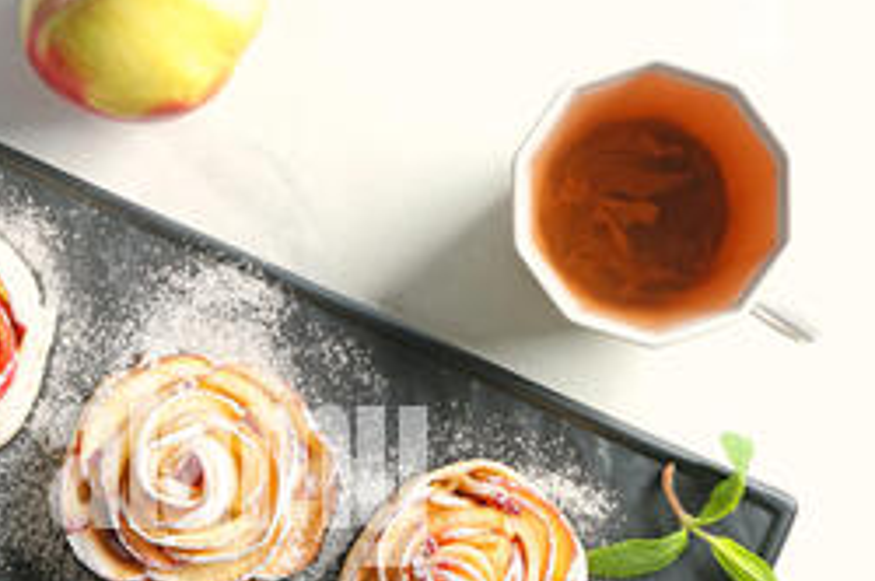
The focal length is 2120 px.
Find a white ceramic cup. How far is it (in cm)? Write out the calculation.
Location: (740, 194)
Edges: (579, 85), (799, 341)
Span in pixels = √((799 − 579)² + (341 − 85)²) = 338 px
Actual span ≈ 10.3 cm
Distance from the camera = focal length × actual span ÷ span in pixels = 2120 × 10.3 ÷ 338 = 64.6 cm
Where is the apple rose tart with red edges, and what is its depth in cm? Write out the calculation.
Location: (194, 484)
Edges: (54, 488), (334, 484)
Span in pixels = √((334 − 54)² + (488 − 484)²) = 280 px
Actual span ≈ 8.7 cm
Distance from the camera = focal length × actual span ÷ span in pixels = 2120 × 8.7 ÷ 280 = 65.9 cm
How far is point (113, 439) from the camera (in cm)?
66.5
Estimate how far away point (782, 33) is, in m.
0.71
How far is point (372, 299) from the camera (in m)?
0.71
